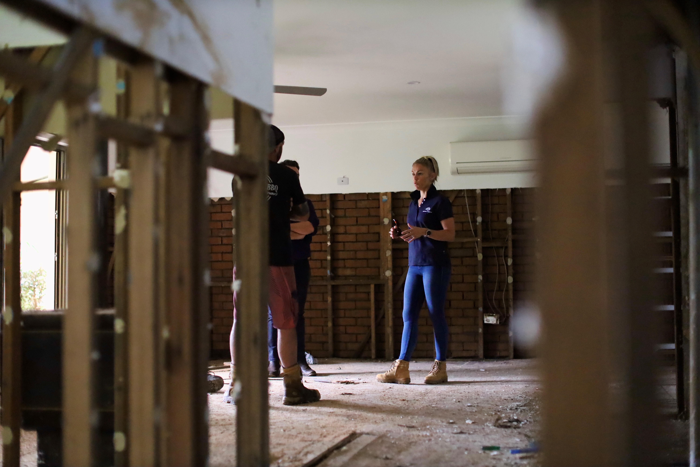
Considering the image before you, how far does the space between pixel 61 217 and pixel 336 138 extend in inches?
110

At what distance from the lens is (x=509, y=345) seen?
591cm

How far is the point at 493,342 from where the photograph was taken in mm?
6008

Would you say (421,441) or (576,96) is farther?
(421,441)

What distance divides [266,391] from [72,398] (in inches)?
26.9

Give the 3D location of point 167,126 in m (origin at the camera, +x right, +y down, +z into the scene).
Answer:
(-0.41, -0.24, 1.37)

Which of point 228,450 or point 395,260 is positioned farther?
point 395,260

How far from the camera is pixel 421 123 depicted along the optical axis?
6.37 m

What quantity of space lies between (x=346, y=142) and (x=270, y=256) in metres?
3.66

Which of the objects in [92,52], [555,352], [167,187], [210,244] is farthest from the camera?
[210,244]

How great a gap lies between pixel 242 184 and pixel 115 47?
62 centimetres

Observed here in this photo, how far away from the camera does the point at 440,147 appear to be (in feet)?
20.6

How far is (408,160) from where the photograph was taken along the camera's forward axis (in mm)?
6312

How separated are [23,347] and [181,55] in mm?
1156

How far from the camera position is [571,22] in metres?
0.92

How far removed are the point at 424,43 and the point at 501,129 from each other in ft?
7.47

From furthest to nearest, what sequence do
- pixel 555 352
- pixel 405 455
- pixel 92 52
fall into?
pixel 405 455 > pixel 92 52 > pixel 555 352

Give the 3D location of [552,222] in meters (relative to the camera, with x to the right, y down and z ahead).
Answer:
(0.31, -0.02, 0.92)

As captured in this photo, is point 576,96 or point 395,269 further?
point 395,269

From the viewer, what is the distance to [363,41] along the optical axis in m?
4.20

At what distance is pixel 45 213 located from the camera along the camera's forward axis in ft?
18.3

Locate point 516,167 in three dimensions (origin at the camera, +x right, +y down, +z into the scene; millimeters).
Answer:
(1639, -645, 6012)

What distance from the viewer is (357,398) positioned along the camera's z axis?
335 centimetres
